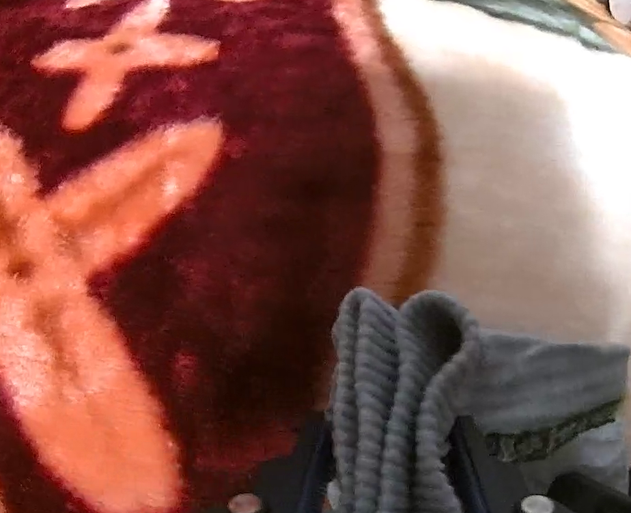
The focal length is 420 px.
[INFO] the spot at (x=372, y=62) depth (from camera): 0.19 metres
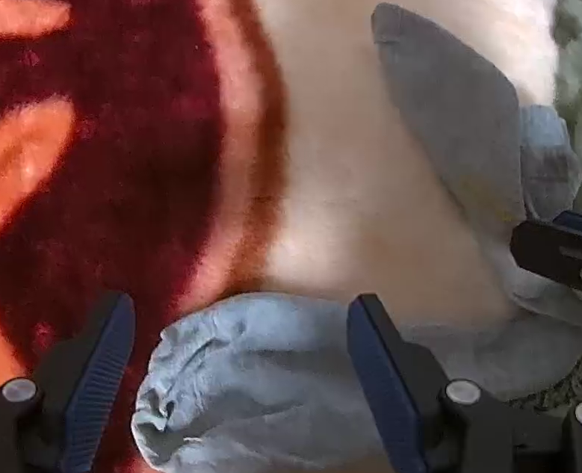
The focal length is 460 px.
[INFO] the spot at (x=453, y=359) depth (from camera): 0.17 metres
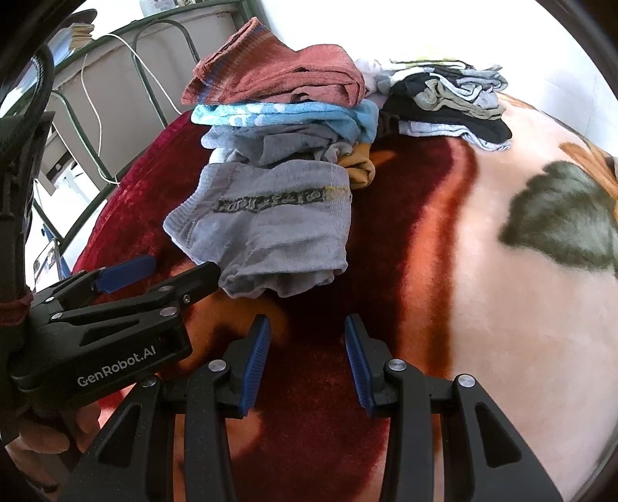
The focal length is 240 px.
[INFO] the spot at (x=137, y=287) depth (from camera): 0.16 metres
